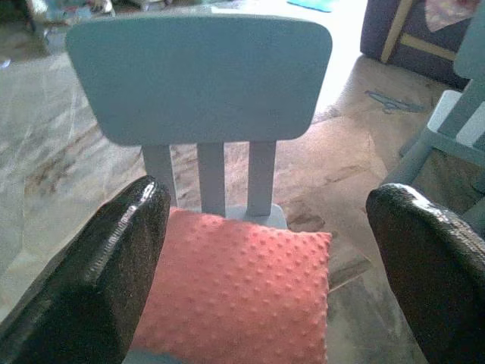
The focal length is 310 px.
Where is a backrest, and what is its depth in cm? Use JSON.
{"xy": [208, 80], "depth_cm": 44.9}
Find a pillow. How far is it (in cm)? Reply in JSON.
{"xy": [239, 290], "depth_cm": 42.3}
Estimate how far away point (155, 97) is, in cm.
45.4
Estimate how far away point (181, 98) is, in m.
0.460
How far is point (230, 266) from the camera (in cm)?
44.6
